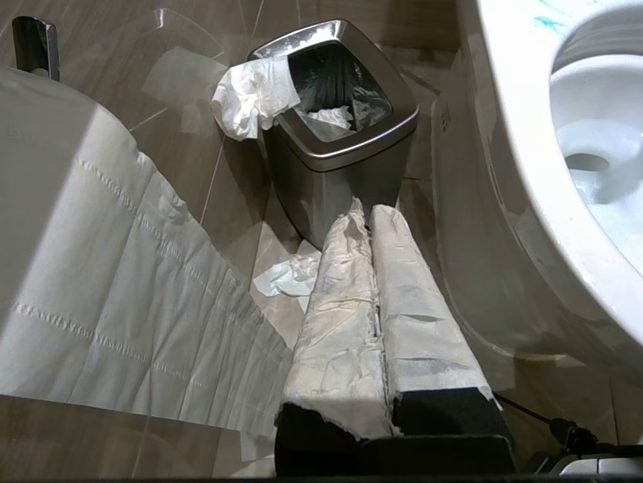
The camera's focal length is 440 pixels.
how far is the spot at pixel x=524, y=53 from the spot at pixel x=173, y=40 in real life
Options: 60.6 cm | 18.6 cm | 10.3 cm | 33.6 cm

33.6 cm

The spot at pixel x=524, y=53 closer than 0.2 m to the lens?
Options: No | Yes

No

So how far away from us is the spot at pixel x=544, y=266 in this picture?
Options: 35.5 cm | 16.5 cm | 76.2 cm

35.5 cm

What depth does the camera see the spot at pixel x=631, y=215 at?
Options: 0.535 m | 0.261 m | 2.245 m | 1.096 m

0.535 m

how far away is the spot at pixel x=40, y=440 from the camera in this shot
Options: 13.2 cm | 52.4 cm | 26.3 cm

26.3 cm

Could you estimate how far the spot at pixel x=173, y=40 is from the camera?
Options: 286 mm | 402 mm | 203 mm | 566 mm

402 mm

